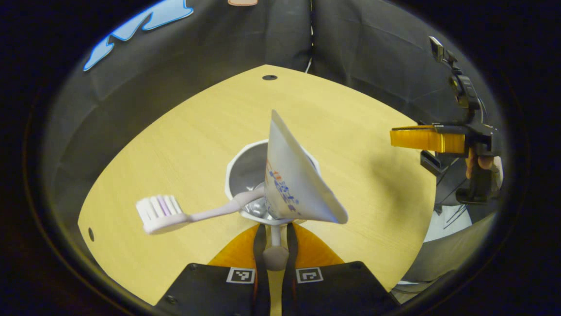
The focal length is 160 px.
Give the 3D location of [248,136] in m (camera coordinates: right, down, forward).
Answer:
(-0.073, -0.056, 0.337)

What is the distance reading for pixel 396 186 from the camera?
266 mm

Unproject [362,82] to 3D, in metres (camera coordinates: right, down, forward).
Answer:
(0.370, -0.382, 0.535)

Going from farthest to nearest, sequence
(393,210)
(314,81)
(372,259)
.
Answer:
(314,81)
(393,210)
(372,259)

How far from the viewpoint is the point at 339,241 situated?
207 millimetres

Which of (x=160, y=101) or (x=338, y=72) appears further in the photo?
(x=338, y=72)

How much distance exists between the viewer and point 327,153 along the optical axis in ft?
1.025

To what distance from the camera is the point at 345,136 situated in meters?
0.347

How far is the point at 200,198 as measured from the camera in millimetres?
247

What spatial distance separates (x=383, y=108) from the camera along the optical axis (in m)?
0.449

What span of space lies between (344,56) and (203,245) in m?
0.774

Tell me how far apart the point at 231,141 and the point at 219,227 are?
207 millimetres

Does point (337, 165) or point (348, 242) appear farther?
point (337, 165)

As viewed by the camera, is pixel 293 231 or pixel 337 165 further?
pixel 337 165

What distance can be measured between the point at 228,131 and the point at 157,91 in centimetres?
32.0

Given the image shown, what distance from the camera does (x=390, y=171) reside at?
29.0 cm

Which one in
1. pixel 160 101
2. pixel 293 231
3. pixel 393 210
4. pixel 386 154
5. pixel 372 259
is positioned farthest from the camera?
pixel 160 101

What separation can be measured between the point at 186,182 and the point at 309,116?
34.0 centimetres

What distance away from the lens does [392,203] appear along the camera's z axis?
24.3 centimetres

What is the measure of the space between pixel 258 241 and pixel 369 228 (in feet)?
0.760

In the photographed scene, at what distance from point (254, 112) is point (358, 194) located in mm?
330

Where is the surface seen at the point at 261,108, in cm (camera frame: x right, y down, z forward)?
(-5.1, -15.2, 39.7)

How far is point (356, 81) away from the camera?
1.726 feet
